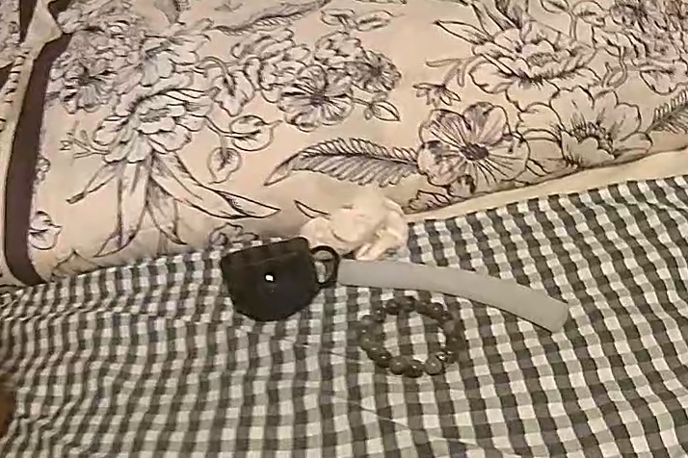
Query: Hit the white tube located at (x=463, y=286) sideways toward the farthest side edge of the frame. Which way is that, left or right?
Result: left
Query: Suppose a straight sweep across the picture passes the white tube located at (x=463, y=286) and then the white scrunchie located at (x=359, y=232). Does it end on the right or left side?
Result: left
